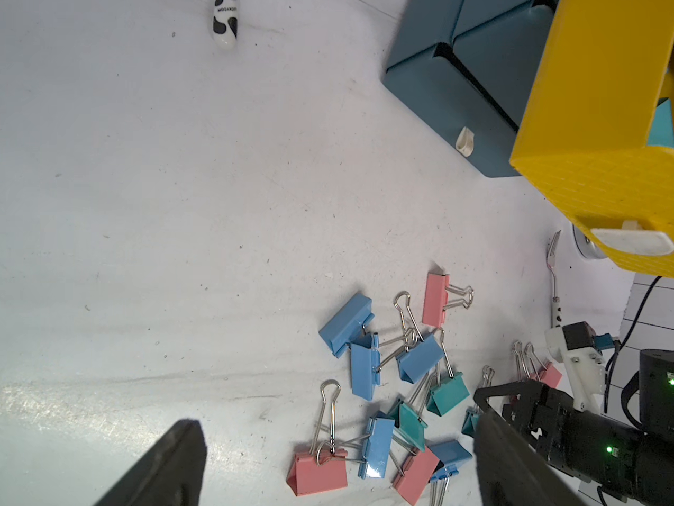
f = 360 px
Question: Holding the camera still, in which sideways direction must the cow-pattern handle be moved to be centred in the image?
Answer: right

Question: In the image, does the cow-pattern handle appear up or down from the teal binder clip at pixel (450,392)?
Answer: up

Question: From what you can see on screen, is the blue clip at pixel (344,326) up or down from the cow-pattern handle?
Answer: down

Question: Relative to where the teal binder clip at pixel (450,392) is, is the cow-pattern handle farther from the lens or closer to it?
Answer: closer

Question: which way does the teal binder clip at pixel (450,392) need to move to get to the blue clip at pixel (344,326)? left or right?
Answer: left

